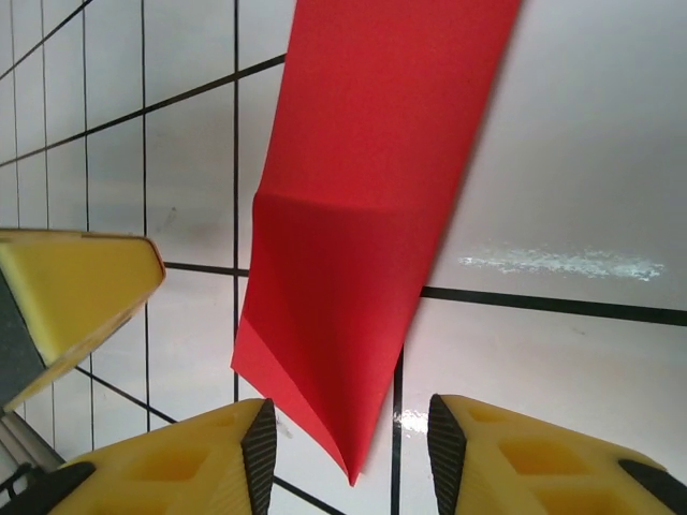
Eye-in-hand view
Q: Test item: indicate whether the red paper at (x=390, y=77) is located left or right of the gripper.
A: right
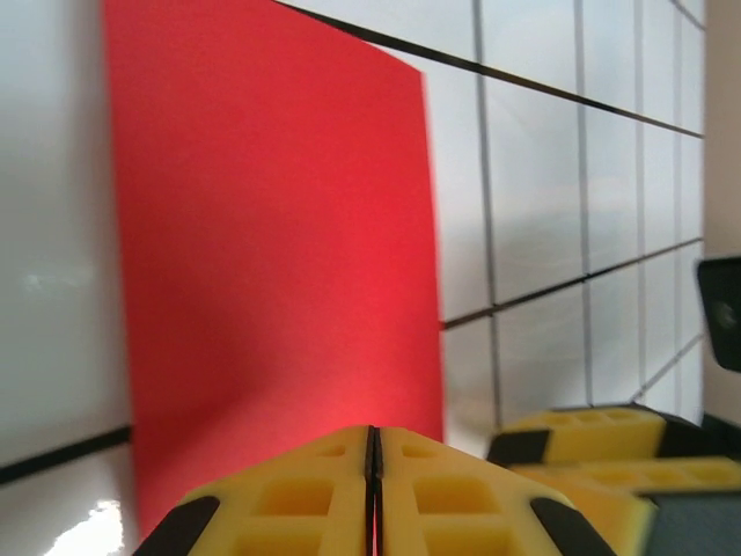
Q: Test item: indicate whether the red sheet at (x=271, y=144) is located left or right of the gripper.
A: left
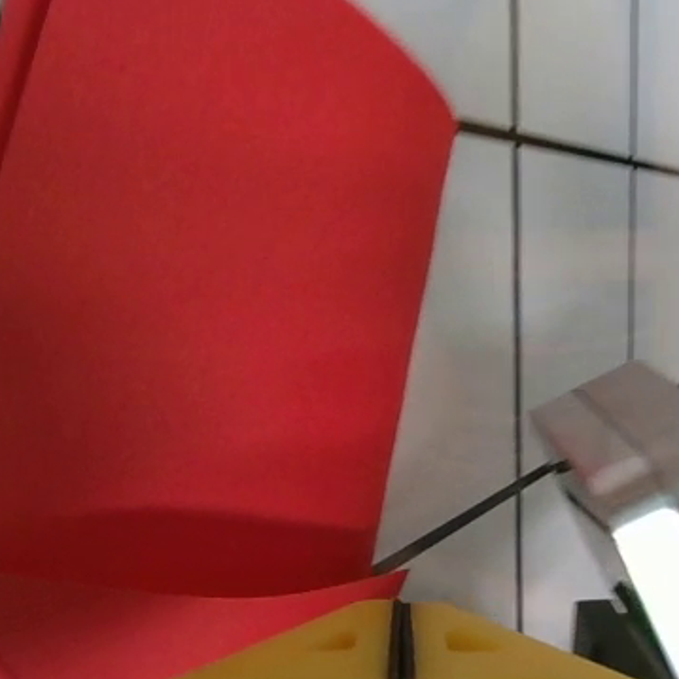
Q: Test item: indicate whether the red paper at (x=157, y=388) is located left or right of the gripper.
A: left
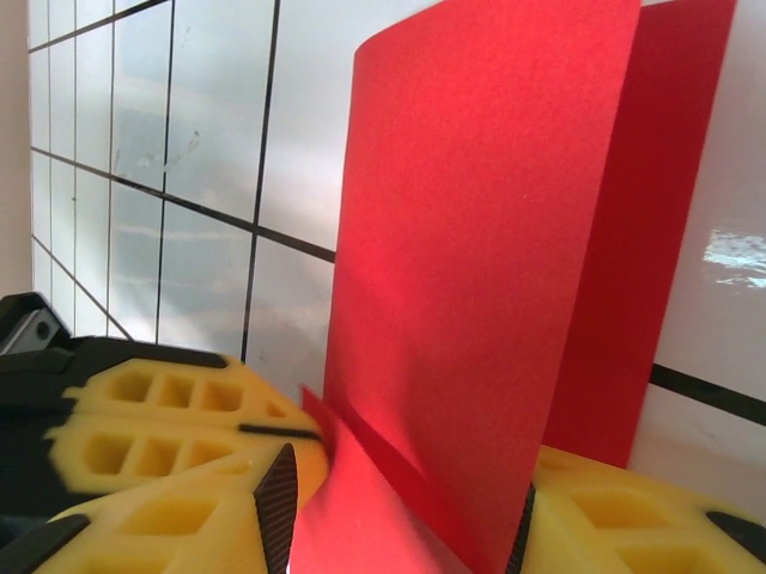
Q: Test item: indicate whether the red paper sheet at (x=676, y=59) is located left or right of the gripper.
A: right
